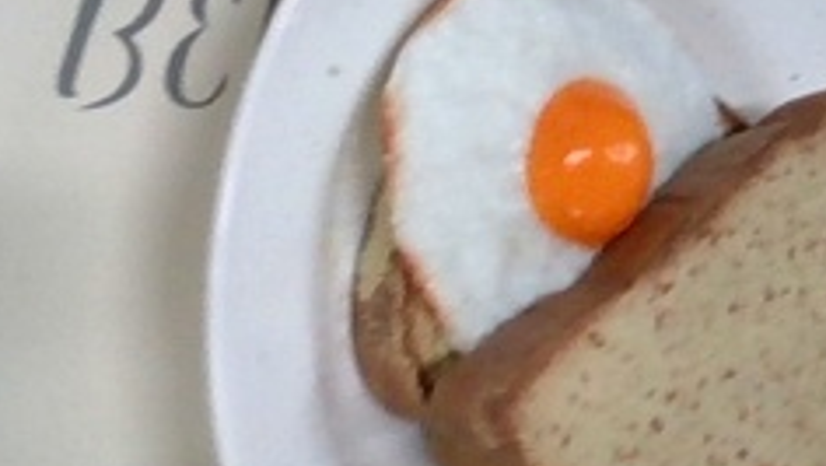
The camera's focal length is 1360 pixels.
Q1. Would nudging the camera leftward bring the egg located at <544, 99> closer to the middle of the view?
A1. no

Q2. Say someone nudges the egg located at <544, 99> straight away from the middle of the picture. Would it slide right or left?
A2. right

